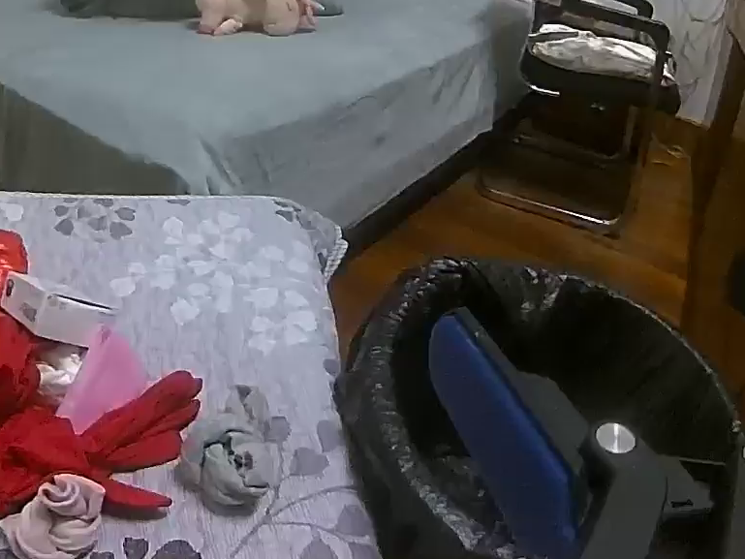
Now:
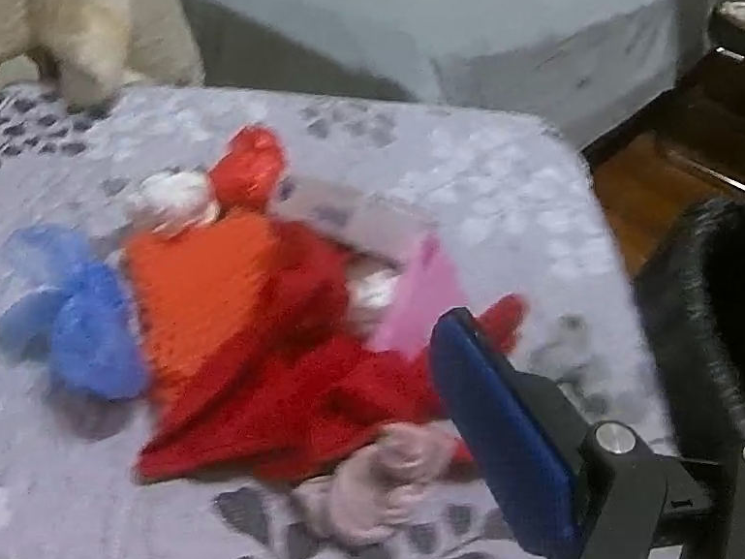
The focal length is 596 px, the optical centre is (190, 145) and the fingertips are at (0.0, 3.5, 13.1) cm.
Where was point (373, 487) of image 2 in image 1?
[47, 521]
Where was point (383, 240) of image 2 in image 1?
[63, 332]
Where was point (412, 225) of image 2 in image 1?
[91, 318]
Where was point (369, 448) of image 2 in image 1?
[41, 492]
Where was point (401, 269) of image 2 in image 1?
[86, 354]
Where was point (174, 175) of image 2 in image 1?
out of view
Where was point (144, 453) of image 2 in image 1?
out of view
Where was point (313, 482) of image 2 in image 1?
[10, 517]
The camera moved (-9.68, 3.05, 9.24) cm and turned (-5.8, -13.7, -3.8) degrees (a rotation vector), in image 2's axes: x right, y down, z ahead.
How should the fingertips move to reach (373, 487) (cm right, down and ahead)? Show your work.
Match in image 1: (47, 521)
Lens distortion: too large to triangulate
Depth: about 20.4 cm
Right of the camera: about 7.4 cm
Down from the camera: about 13.8 cm
From the fingertips = (right, down, depth) - fingertips = (7.4, 13.8, 20.4) - (0.0, 3.5, 13.1) = (7.4, 10.3, 7.3) cm
Is that point where the fingertips would close? no
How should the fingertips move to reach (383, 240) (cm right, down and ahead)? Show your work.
Match in image 1: (63, 332)
Lens distortion: too large to triangulate
Depth: about 29.4 cm
Right of the camera: about 10.0 cm
Down from the camera: about 4.9 cm
From the fingertips = (right, down, depth) - fingertips = (10.0, 4.9, 29.4) - (0.0, 3.5, 13.1) = (10.0, 1.4, 16.3) cm
Is that point where the fingertips would close? no
